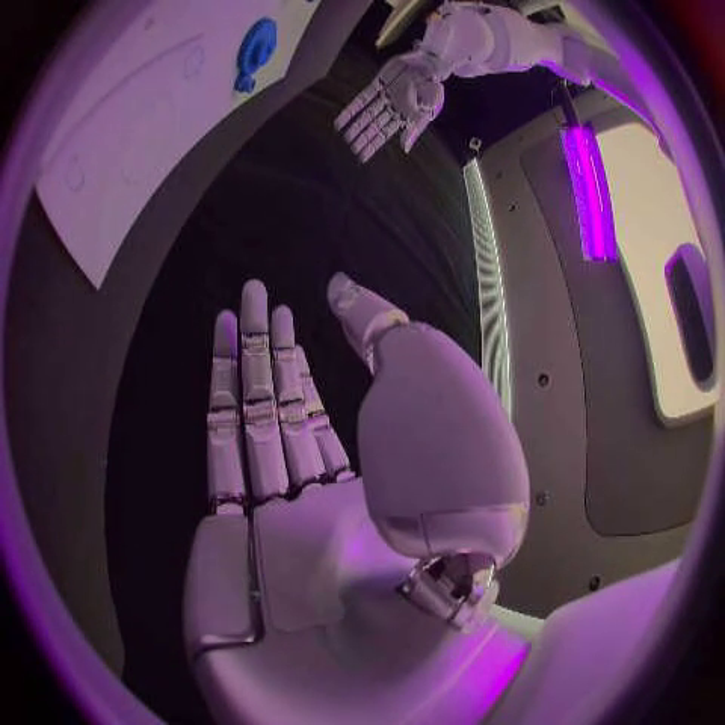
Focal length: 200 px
- Assess if point (413, 281) is at a larger distance from the camera than point (453, 189).
1: Yes
2: No
- 2
- What's the depth of point (397, 234) in this frame?
1: 239 cm
2: 105 cm
3: 159 cm
4: 360 cm
- 2
- What is the Euclidean distance between point (408, 277) and point (410, 169)?
1: 131 cm
2: 346 cm
3: 213 cm
4: 81 cm
- 4
- Distance of point (404, 277) from the lens?
1: 60 cm
2: 105 cm
- 2
- What's the range from the camera to point (410, 169)?
1: 124 cm
2: 82 cm
3: 189 cm
4: 287 cm
- 1
